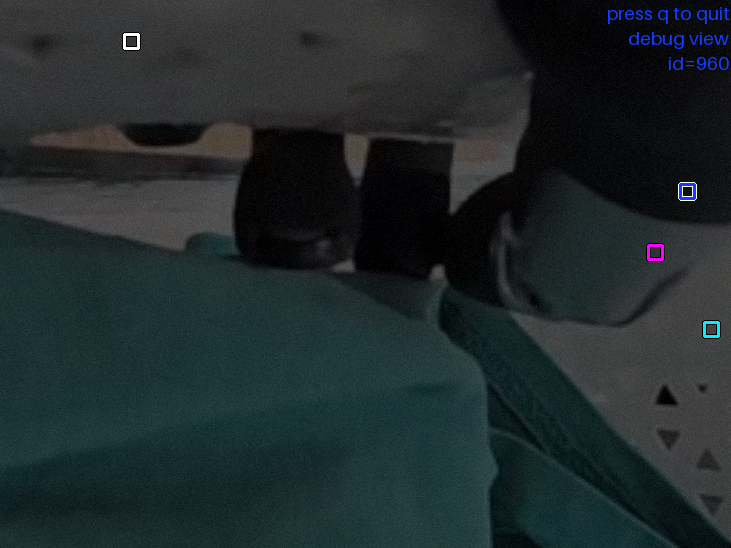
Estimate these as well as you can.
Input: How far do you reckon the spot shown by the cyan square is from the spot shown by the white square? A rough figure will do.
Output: ~17 centimeters
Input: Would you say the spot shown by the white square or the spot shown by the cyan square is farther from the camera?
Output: The spot shown by the cyan square
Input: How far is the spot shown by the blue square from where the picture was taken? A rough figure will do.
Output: ~7 centimeters
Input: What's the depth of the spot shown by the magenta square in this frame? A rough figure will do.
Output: ~9 centimeters
